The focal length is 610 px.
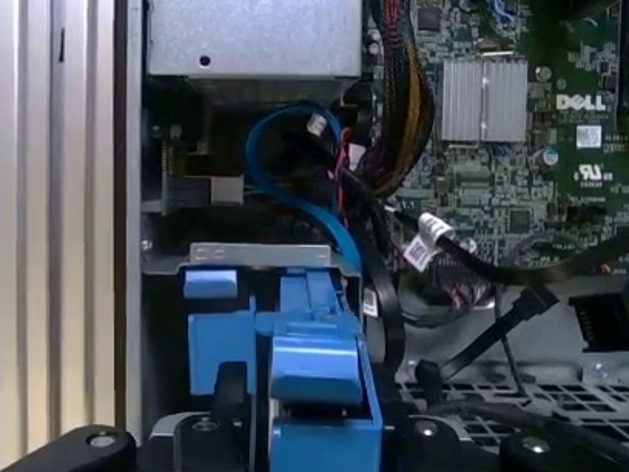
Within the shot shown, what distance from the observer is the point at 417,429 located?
0.118m

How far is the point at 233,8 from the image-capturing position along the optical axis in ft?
0.565

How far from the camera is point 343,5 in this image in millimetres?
175

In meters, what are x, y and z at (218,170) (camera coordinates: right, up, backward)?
(-0.039, 0.027, -0.244)

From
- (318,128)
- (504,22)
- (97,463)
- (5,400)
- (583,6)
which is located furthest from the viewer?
(5,400)

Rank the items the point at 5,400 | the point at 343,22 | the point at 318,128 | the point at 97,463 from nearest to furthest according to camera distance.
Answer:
the point at 97,463 < the point at 343,22 < the point at 318,128 < the point at 5,400

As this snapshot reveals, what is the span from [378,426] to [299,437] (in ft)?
0.049

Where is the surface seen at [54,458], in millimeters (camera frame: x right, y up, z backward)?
(-43, -37, -98)

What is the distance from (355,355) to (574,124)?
26.3 cm

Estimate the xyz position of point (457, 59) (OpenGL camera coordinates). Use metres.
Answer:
(0.074, 0.093, -0.322)

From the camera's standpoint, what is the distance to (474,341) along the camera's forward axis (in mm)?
333

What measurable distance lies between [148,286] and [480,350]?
19.8 cm

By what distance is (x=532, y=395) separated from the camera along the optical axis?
339 mm

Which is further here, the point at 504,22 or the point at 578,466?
the point at 504,22

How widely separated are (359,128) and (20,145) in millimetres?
191

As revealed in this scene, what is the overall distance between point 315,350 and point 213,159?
142mm

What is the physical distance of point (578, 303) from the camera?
162 mm

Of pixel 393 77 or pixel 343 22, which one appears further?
pixel 393 77

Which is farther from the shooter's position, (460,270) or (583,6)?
(460,270)

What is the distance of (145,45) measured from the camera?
17.1 centimetres

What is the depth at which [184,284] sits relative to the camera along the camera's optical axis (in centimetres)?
19.1

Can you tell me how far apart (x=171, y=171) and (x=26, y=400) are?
0.720ft

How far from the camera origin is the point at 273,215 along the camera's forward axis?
0.249 m
